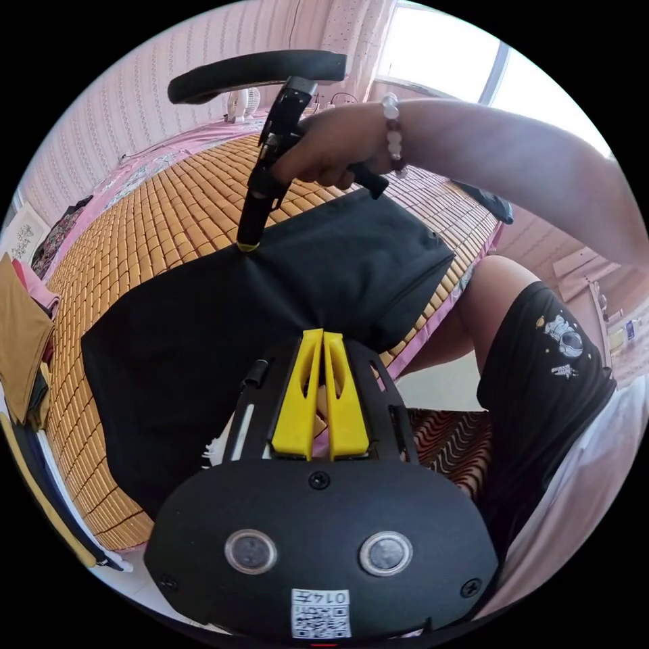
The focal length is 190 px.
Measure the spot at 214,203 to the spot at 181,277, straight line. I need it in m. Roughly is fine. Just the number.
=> 0.19
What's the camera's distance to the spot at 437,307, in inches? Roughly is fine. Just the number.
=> 9
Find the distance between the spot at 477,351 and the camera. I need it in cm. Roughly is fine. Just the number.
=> 29
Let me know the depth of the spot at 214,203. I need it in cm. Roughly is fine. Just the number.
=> 28
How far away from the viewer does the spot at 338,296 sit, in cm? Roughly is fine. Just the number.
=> 21
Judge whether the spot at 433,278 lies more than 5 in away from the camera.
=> yes
